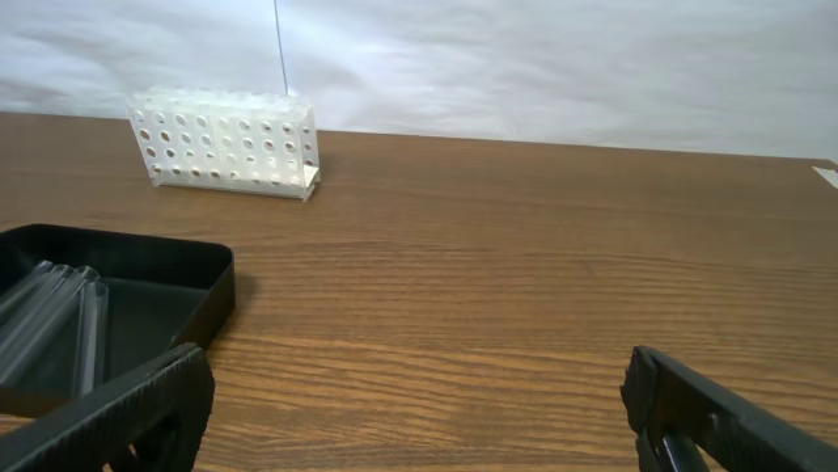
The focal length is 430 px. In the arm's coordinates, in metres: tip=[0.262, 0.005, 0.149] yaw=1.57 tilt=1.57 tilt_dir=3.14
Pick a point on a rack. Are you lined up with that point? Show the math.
Rack: pixel (225, 142)
Spot straight below the gripper: below the image
Error right in the image: about -0.214 m
Error up in the image: about 0.335 m
Image right, in the arm's axes = (cos(yaw), sin(yaw)) = (cos(1.57), sin(1.57)) = (0.001, 1.000)
Image up, in the arm's axes = (-sin(yaw), cos(yaw)) = (-1.000, 0.001)
Move = error right * image right + error up * image up = -0.214 * (0.001, 1.000) + 0.335 * (-1.000, 0.001) = (-0.335, -0.214) m
Target = tip + move = (0.262, 0.005) + (-0.335, -0.214) = (-0.073, -0.209) m
Distance to move = sqrt((-0.335)^2 + (-0.214)^2) = 0.398 m
Lined up (within 0.02 m)? 0.398 >= 0.02, so no
